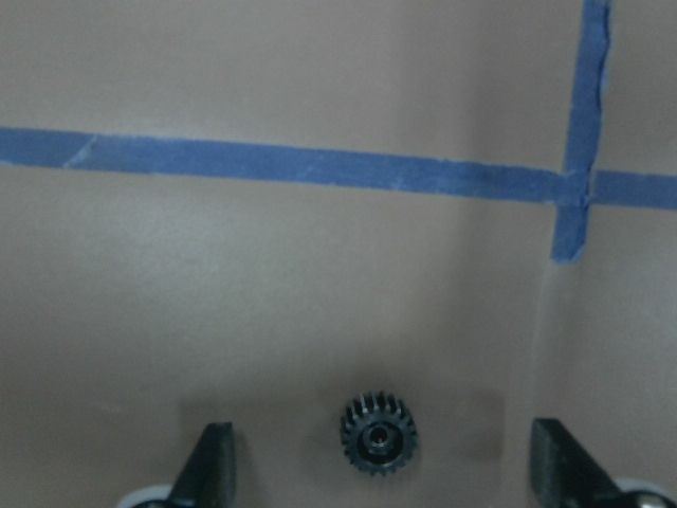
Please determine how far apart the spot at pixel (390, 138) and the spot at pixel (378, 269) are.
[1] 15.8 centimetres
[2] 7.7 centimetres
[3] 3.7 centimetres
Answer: 3
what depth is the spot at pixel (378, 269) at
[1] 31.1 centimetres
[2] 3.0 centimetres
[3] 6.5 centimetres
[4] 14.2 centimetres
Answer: 4
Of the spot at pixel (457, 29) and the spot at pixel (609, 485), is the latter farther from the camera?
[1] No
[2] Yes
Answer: 1
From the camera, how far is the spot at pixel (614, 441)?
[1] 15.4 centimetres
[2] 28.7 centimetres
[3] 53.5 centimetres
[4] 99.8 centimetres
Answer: 1
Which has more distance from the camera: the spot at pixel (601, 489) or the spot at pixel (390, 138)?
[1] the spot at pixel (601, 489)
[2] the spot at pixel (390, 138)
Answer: 2
